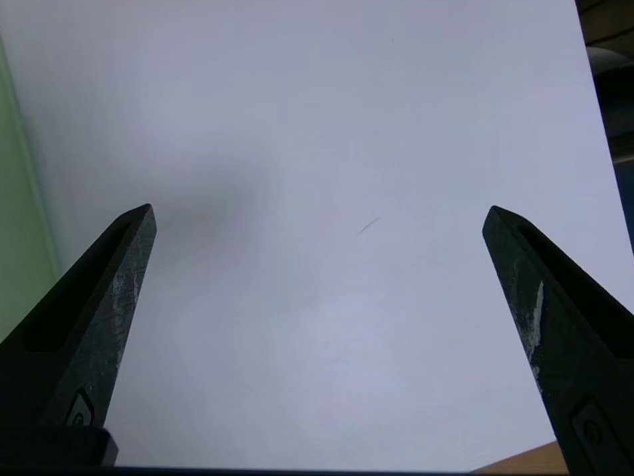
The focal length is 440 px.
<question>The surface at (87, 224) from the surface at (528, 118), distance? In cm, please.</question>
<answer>The distance is about 32.0cm.</answer>
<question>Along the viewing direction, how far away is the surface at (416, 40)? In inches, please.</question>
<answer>About 12.5in.</answer>
